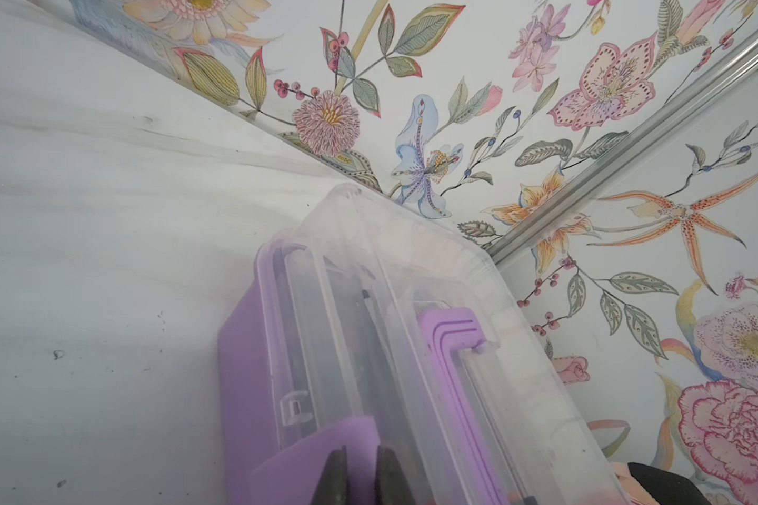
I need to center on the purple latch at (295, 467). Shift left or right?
left
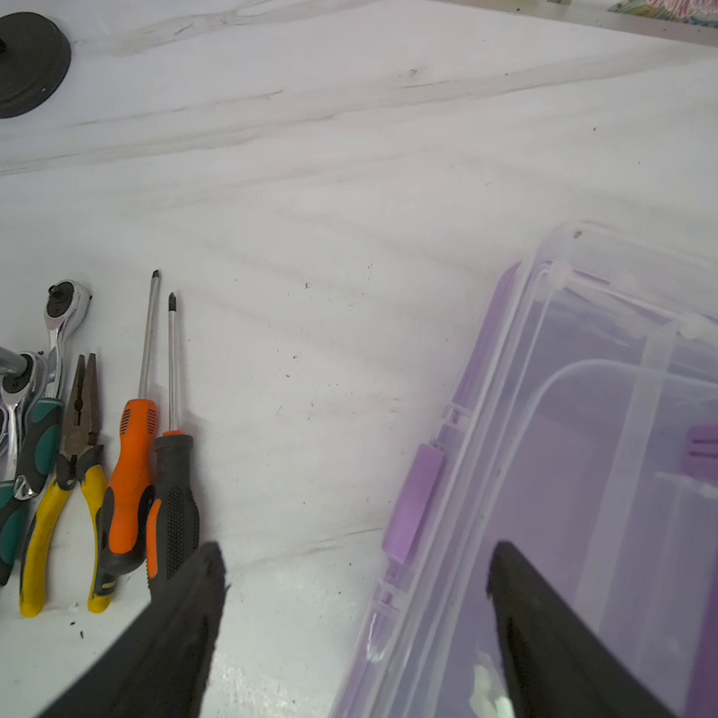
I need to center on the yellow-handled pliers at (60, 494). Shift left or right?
left
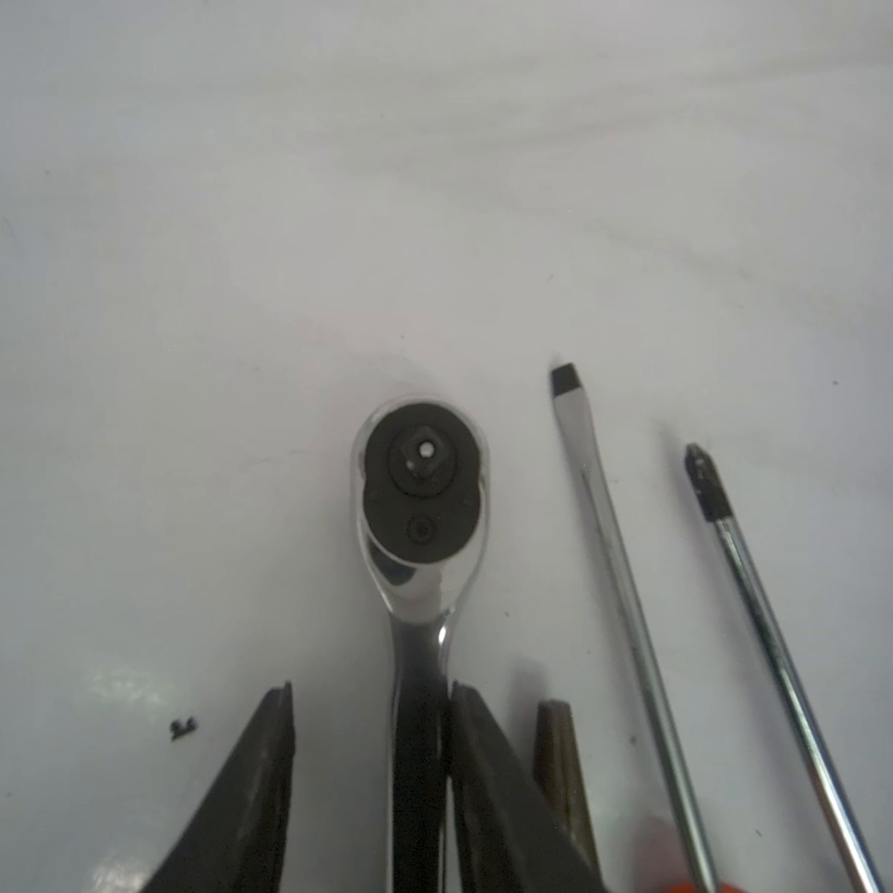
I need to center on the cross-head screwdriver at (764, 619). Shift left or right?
right
